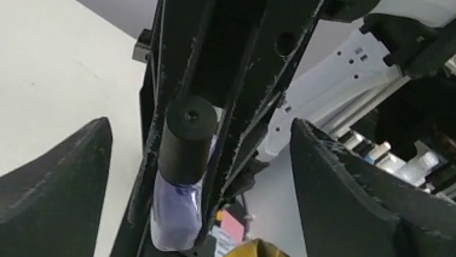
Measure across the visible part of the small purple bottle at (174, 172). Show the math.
Physical span ≈ 1.4 cm
Edges: (159, 170), (202, 177)
Apparent span = √((202 − 159)² + (177 − 170)²) = 44 px
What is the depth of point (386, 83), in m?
0.531
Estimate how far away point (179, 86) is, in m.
0.184
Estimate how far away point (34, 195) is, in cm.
8.5
